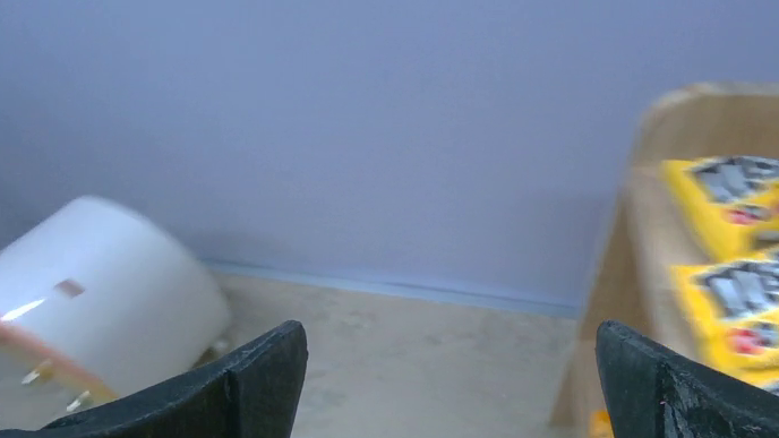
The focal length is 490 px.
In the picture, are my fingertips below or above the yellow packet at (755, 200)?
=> below
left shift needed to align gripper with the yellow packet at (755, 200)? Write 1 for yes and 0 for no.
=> 0
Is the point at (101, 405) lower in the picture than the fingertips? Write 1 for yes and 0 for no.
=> 1
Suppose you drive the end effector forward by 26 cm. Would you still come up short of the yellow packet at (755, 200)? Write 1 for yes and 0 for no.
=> 0
